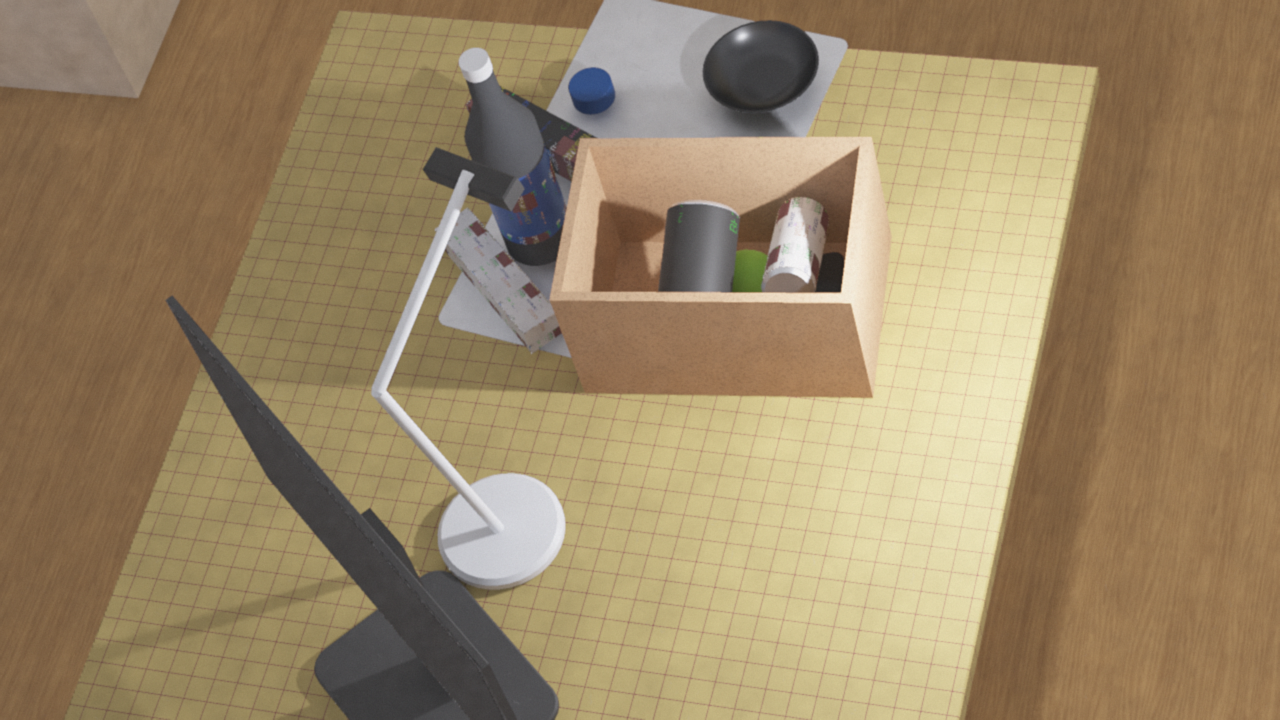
Input: Guess how far the cylinder near x=591, y=90 is from the lens. Measure in m. Reply in plain English.
Output: 3.15 m.
Input: What's the distance from my viewpoint to the can near x=699, y=248 in m? Reply in plain English.
Output: Roughly 2.86 m from the viewpoint.
Input: the camera and the bottle near x=516, y=154 less than 7 m apart? Yes or no?
Output: yes
Input: what is distance of the spot at x=423, y=714 to the camera
Measure in m. Reply in plain English.
Output: The depth is 2.78 m.
Input: Is the box near x=501, y=282 less than 1 m from the camera? Yes or no?
Output: no
Input: The spot at x=291, y=473 is how far from the cylinder near x=591, y=90 in m? Reply in plain English.
Output: Approximately 0.71 m.
Input: is the spot at x=291, y=473 further away than 2 m from cam
Yes or no?
Output: yes
Input: Estimate depth: the spot at x=508, y=370. Measure in m. Reply in plain English.
Output: Estimated at 3.00 m.
